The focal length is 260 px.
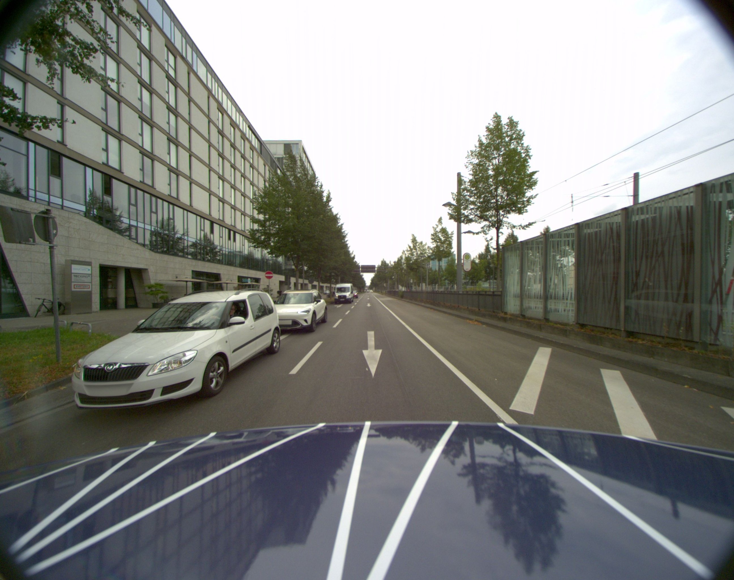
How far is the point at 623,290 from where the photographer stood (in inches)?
208

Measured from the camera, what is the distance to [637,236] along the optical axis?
5.17m

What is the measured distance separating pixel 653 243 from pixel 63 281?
26.7 metres

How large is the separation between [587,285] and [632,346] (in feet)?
5.73

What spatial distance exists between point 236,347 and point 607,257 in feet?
26.3

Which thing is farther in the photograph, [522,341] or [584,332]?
[522,341]

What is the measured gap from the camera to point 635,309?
5077mm

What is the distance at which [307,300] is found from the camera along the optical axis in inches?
478

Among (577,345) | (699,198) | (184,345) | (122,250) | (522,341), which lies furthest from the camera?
(122,250)

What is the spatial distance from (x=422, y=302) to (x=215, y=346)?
22.1 meters

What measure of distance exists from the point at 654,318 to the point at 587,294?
156 centimetres

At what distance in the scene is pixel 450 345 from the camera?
7390 mm

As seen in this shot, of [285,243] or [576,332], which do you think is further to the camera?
[285,243]

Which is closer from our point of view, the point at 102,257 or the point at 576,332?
the point at 576,332

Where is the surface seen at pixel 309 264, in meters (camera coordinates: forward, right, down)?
(29.07, -6.70, -3.14)

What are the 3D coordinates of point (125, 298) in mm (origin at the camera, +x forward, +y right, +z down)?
(20862, -19700, 449)

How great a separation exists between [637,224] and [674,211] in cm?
56

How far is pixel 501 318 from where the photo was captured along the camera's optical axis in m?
10.2

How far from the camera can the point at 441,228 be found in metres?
20.3

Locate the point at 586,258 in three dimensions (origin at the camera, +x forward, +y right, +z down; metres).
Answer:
(6.35, 5.38, -0.85)

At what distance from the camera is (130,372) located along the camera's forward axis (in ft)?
10.3

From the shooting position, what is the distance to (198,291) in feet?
97.5

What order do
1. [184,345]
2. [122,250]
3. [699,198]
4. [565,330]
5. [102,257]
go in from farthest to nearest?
[122,250], [102,257], [565,330], [699,198], [184,345]
